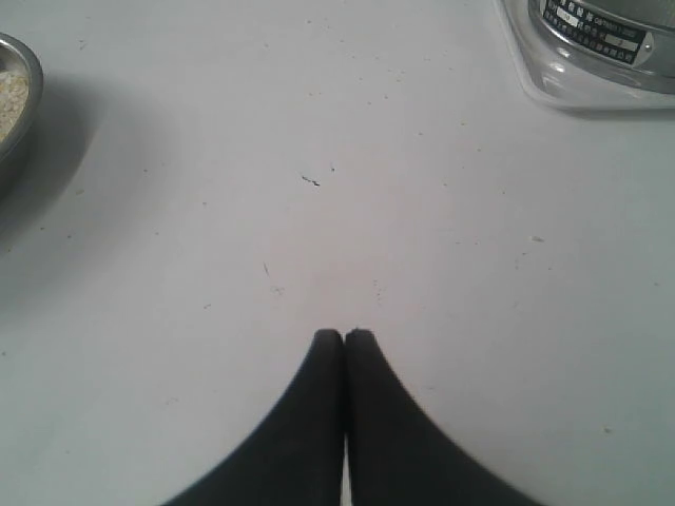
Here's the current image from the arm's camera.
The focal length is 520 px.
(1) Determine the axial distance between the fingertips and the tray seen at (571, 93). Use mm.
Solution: 272 mm
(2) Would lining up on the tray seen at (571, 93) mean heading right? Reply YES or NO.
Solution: YES
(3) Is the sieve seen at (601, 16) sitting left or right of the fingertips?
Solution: right
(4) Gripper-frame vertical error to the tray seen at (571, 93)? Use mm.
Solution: up by 33 mm
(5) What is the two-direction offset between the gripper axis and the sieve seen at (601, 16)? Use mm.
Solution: right by 171 mm; up by 82 mm
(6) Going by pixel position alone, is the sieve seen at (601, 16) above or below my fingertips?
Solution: above
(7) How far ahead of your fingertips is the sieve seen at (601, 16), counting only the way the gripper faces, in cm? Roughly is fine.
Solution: 27 cm
